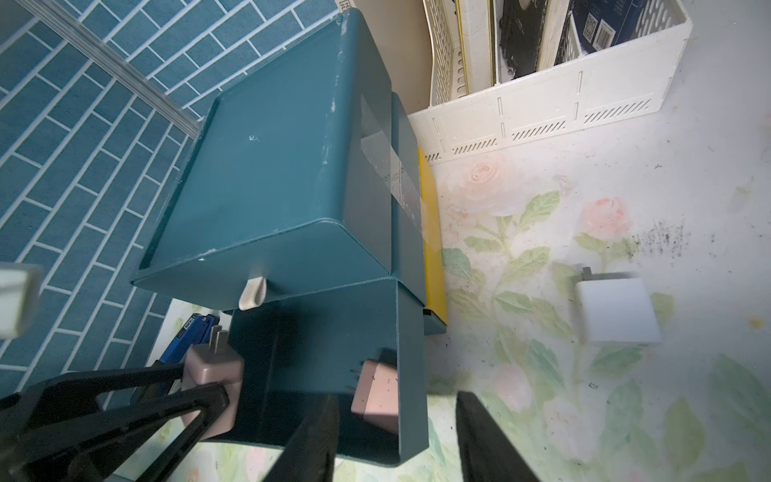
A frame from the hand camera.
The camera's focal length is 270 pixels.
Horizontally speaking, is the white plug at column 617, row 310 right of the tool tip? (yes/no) Yes
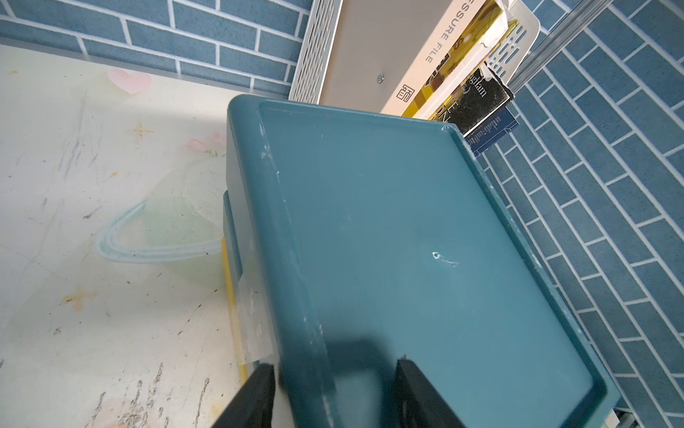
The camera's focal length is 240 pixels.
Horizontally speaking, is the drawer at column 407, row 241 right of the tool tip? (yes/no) Yes
